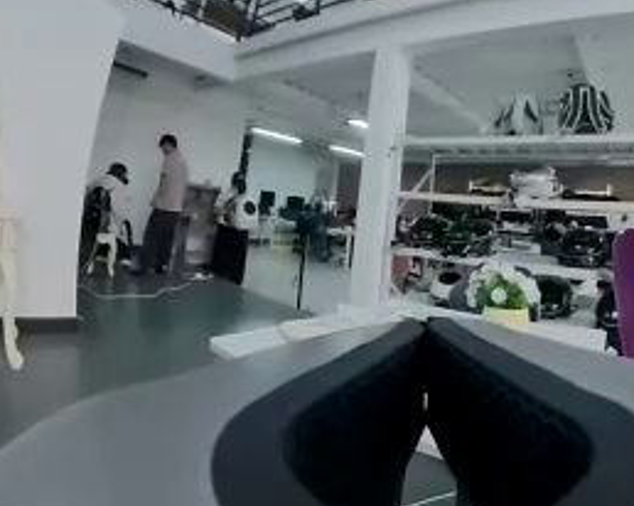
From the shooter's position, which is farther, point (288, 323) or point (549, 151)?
point (549, 151)

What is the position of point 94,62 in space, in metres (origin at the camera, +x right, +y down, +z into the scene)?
(-1.535, -1.116, 2.178)

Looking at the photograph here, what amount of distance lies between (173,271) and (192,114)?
2272mm

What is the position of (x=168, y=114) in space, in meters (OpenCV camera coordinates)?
(-2.184, -1.830, 5.081)

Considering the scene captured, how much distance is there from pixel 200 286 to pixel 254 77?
2.460 metres

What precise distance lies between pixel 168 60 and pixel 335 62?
2.064 meters

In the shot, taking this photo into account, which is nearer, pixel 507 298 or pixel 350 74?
pixel 507 298

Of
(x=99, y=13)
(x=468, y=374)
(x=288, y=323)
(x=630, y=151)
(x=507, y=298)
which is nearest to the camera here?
(x=468, y=374)

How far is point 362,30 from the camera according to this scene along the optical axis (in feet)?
9.408

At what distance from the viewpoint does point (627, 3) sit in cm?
131.0

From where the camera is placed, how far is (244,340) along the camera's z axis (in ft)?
2.788

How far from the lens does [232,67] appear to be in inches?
174.10

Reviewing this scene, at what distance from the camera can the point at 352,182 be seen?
6042 mm

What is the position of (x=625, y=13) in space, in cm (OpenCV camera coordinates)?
(177.2, -131.9, 134.3)

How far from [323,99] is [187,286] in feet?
10.588

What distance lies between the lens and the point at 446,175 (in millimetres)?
7552

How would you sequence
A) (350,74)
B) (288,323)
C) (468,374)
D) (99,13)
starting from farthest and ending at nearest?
1. (350,74)
2. (99,13)
3. (288,323)
4. (468,374)

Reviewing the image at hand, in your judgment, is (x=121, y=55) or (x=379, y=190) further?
(x=121, y=55)

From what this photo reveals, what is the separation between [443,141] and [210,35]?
10.978ft

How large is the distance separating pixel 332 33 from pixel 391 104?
1.119 meters

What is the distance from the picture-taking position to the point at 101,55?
2195 millimetres

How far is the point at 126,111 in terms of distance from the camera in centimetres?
467.6

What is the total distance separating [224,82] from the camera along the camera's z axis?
464.4 cm
